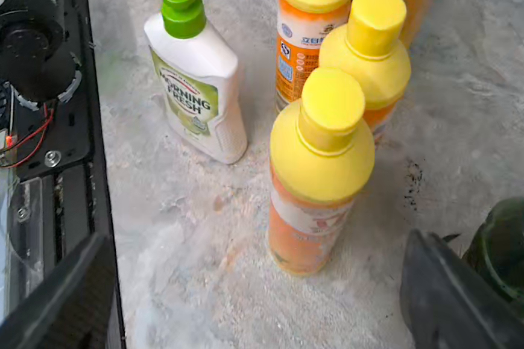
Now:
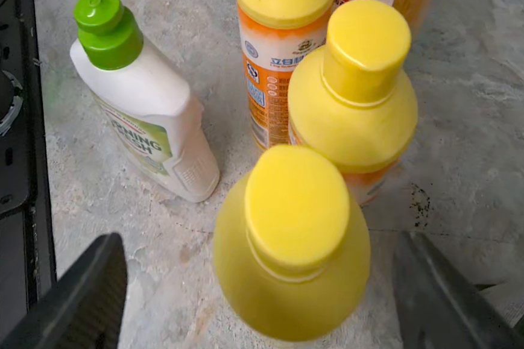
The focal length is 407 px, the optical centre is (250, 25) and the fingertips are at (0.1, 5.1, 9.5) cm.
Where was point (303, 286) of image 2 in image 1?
[334, 160]
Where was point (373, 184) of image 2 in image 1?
[377, 124]
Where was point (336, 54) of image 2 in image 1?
[356, 20]
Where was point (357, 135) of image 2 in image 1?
[368, 79]
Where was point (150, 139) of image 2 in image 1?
[202, 99]
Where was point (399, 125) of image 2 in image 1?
[397, 74]
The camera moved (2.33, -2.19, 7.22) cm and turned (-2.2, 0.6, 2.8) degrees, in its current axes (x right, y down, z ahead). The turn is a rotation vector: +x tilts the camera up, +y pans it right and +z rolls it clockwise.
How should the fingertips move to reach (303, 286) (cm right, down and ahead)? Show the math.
Same point in image 1: (334, 160)
Lens distortion: small
Without the rotation = (334, 160) rotated by (2.2, -0.6, -2.8) degrees = (335, 139)
Disparity in y = 139 - 286 = -147 px
Pixels from centre = 139 - 25 = 114 px
Depth = (focal length · move down - pixels from centre · move ahead) / disparity = (407 · (-2.19) - 114 · 7.22) / (-147) = (-891.33 - 823.08) / (-147) = -1714.41 / (-147) = 11.7 cm
Right of the camera ≈ 1.5 cm
Down from the camera ≈ 7.1 cm
Offset = (right, down, depth) - fingertips = (1.5, 7.1, 11.7) - (0.1, 5.1, 9.5) = (1.4, 2.0, 2.2) cm
Is that point where the fingertips would close? no
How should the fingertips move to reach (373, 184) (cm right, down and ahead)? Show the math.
Same point in image 1: (377, 124)
Lens distortion: small
Without the rotation = (377, 124) rotated by (2.2, -0.6, -2.8) degrees = (376, 101)
Disparity in y = 101 - 184 = -83 px
Pixels from centre = 101 - 25 = 76 px
Depth = (focal length · move down - pixels from centre · move ahead) / disparity = (407 · (-2.19) - 76 · 7.22) / (-83) = (-891.33 - 548.72) / (-83) = -1440.05 / (-83) = 17.3 cm
Right of the camera ≈ 5.2 cm
Down from the camera ≈ 6.3 cm
Offset = (right, down, depth) - fingertips = (5.2, 6.3, 17.3) - (0.1, 5.1, 9.5) = (5.1, 1.2, 7.8) cm
Is that point where the fingertips would close? no
